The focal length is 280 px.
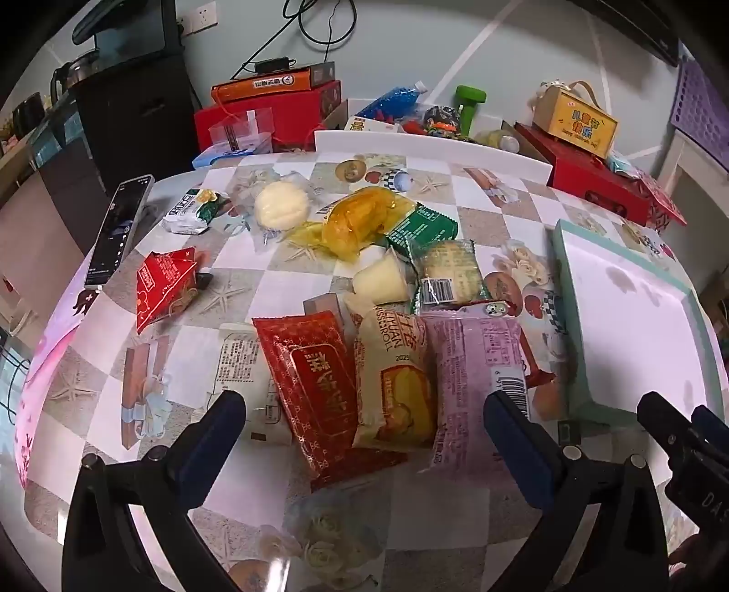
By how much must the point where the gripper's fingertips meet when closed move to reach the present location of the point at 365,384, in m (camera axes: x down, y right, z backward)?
(0.004, 0.001, -0.020)

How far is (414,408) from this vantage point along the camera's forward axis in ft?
0.437

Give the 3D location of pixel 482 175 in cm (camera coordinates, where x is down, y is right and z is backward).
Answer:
(-20.1, 17.3, -34.5)

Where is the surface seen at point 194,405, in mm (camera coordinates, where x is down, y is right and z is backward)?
(66, -122, -168)

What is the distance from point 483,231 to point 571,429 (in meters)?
0.222

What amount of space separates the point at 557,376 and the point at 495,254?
0.138 m

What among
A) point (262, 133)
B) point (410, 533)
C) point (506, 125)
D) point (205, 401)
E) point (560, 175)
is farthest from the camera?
point (506, 125)

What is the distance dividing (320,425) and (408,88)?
66.5 cm

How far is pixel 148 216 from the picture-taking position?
0.301 meters

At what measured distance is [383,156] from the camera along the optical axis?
1.174ft

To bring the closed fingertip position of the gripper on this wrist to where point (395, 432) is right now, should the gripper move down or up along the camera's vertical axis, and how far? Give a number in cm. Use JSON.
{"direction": "down", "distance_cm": 2.3}

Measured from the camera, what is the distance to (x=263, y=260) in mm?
249

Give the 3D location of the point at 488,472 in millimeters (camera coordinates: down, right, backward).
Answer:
(75, 59, -107)

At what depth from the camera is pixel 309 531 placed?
125 mm

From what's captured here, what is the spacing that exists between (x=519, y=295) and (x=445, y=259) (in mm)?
89

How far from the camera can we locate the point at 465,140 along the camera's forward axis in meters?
0.502

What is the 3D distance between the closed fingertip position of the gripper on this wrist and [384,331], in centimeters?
3.9

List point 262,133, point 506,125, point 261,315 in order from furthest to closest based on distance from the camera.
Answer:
point 506,125 → point 262,133 → point 261,315

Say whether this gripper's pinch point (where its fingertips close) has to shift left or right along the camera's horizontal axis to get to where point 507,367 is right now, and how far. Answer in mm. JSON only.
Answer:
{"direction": "right", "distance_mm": 74}

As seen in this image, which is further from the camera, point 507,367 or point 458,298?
point 458,298

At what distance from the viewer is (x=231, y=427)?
0.293ft

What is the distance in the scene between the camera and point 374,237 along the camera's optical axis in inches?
10.06

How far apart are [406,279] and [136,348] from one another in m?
0.241

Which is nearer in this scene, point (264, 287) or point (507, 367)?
point (507, 367)

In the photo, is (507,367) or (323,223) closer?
(507,367)

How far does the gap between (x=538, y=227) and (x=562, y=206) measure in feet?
0.332

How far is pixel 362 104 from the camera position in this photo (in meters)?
0.569
